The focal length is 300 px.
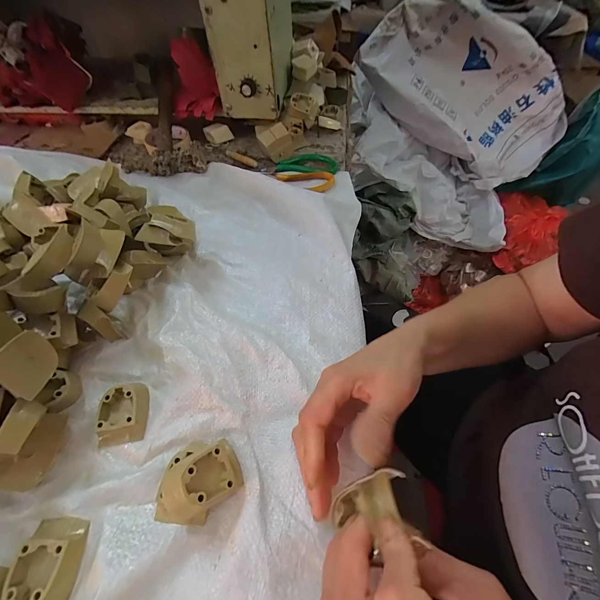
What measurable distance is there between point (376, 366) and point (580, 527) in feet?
0.599

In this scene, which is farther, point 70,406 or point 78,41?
point 78,41

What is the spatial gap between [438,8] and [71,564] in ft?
4.299

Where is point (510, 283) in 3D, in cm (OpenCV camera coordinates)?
(20.6, -1.6, 29.6)

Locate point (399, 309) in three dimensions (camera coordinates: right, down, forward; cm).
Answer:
(39.9, 3.8, 121.0)

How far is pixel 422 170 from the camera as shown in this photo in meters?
0.979

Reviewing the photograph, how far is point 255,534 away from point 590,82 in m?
2.295

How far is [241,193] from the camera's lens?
46.7 cm

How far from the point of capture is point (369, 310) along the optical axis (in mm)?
1218

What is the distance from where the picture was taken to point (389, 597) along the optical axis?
123 mm

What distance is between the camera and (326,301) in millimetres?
356

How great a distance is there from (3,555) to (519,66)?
149.4 cm

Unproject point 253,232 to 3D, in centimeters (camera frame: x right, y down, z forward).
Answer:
(-6.5, -9.6, 42.7)

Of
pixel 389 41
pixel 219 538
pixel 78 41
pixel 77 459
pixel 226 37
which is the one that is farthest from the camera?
pixel 389 41

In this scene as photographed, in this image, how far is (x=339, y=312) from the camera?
1.140 ft

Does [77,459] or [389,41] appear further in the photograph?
[389,41]

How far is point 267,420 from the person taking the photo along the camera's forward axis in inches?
10.94

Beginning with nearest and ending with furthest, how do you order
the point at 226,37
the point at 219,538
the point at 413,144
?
the point at 219,538 → the point at 226,37 → the point at 413,144

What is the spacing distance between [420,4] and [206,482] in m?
1.180

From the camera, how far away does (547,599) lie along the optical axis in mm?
211

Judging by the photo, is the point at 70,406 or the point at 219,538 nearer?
the point at 219,538

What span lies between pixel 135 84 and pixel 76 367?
21.89 inches

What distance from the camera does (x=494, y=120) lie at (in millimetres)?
1053
